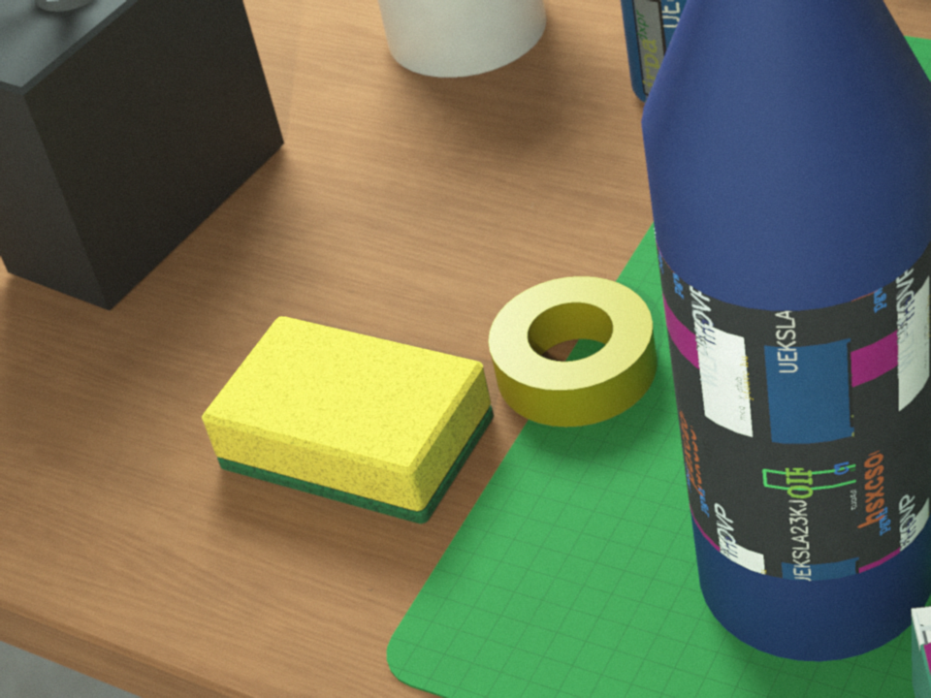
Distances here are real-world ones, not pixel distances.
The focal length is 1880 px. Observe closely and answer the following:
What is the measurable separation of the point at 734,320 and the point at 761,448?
1.89 inches

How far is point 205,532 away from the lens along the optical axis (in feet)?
2.215

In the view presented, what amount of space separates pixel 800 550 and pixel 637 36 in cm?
29.8

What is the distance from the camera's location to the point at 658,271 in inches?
28.91

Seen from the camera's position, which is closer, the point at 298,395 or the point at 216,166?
the point at 298,395

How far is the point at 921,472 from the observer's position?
552 millimetres

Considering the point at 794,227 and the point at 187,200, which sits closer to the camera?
the point at 794,227

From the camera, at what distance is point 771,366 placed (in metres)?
0.504

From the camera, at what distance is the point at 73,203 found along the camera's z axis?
736 millimetres

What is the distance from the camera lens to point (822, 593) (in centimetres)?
56.7

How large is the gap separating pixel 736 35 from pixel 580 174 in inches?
13.21

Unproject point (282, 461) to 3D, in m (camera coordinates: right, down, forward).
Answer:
(-0.065, 0.040, 0.673)

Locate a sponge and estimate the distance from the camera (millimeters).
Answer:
[350, 418], 664 millimeters

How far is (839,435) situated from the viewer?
1.707ft

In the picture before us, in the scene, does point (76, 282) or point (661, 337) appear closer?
point (661, 337)

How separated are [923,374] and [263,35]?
0.470m

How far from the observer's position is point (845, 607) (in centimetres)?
57.1

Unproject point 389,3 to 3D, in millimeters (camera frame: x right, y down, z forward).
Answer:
(-34, -155, 844)
